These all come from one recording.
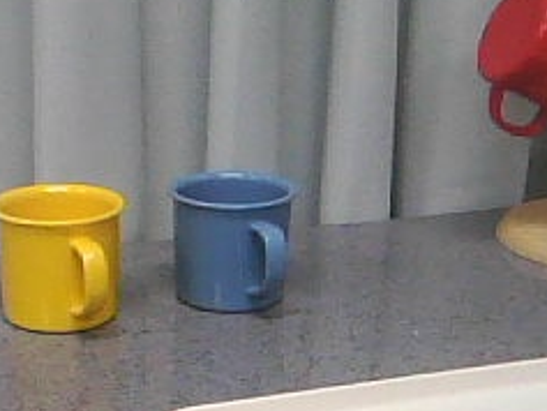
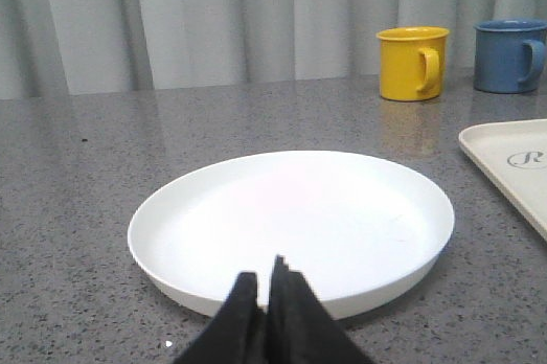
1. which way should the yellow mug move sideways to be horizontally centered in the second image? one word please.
left
